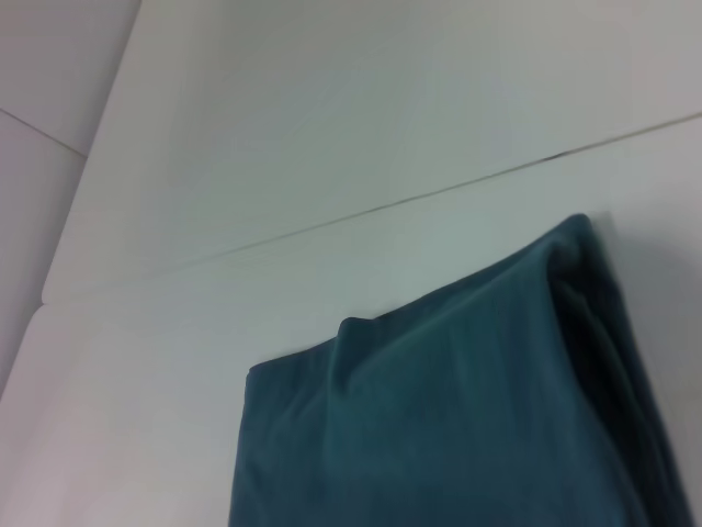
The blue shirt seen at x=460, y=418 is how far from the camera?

about 0.362 metres

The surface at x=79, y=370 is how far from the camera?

about 0.689 metres

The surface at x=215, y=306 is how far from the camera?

about 0.569 metres

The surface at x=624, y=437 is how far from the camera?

about 0.301 metres

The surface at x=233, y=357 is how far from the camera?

about 0.522 metres

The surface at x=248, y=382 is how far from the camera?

about 0.496 metres

